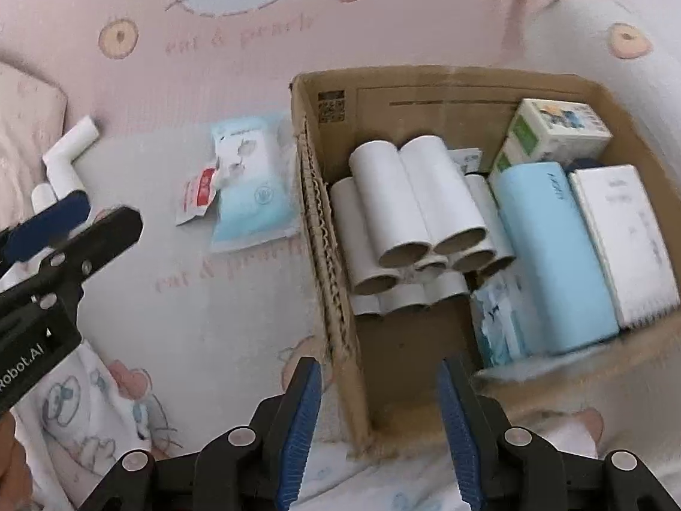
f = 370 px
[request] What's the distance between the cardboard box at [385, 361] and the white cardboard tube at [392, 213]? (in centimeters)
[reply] Just about 14.8 centimeters.
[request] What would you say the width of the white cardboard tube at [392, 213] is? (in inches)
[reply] Just about 1.6 inches.
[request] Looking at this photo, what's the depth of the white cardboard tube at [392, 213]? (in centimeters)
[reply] I'd say 27.3 centimeters.
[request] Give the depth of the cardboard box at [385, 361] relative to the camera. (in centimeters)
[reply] Roughly 34.5 centimeters.
